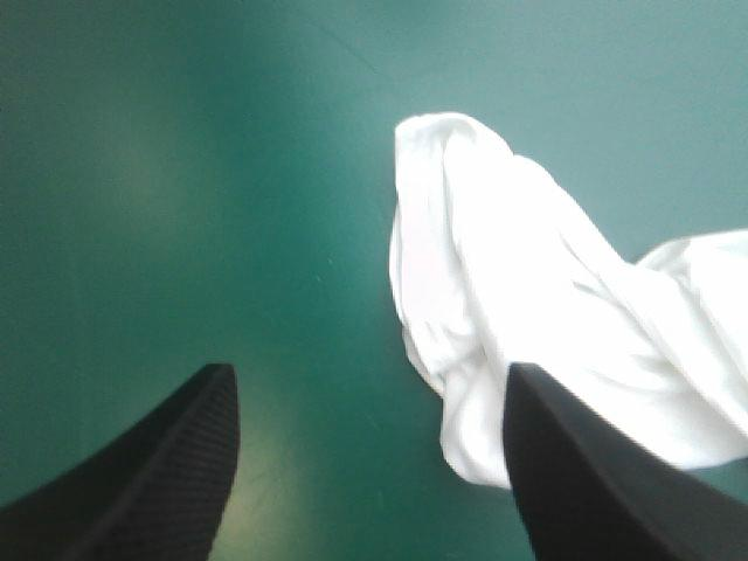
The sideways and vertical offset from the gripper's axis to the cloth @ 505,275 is 8.0 cm to the right and 6.0 cm down.
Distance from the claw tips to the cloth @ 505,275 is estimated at 23.1 cm.
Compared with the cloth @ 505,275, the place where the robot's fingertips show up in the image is lower.
